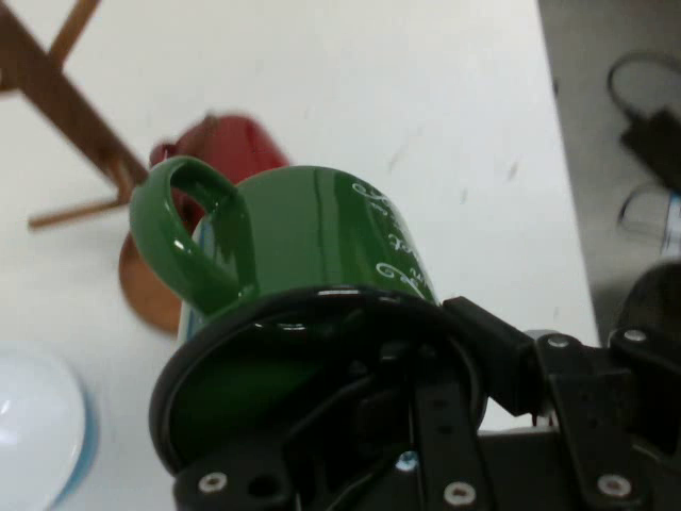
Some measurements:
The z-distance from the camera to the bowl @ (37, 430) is 49.8 centimeters.
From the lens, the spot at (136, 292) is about 53.8 centimeters away.
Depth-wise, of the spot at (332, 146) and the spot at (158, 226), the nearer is the spot at (158, 226).
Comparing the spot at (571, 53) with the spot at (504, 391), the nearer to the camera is the spot at (504, 391).
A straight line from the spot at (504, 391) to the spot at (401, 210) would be 41.1 centimeters long.
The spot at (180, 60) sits 65.4 centimeters from the camera.
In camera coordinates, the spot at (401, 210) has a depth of 55.8 centimeters.
